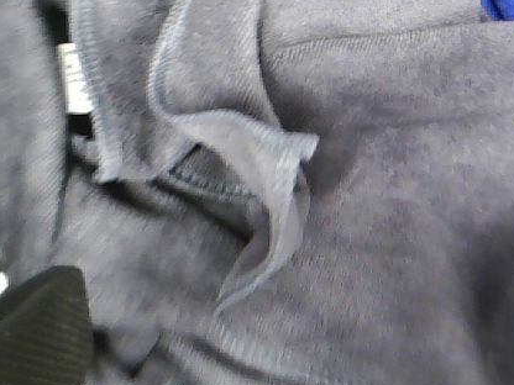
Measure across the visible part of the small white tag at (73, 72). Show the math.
Actual size ≈ 2.5 cm
Edges: (69, 44), (80, 113)
Apparent size = √((80 − 69)² + (113 − 44)²) = 70 px
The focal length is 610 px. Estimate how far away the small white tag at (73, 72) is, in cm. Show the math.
Depth = focal length × actual size ÷ apparent size = 610 × 2.5 ÷ 70 = 21.8 cm
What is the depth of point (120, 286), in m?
0.20
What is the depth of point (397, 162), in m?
0.25
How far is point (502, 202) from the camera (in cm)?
24.5
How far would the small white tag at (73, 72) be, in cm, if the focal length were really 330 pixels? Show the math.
Depth = focal length × actual size ÷ apparent size = 330 × 2.5 ÷ 70 = 11.8 cm
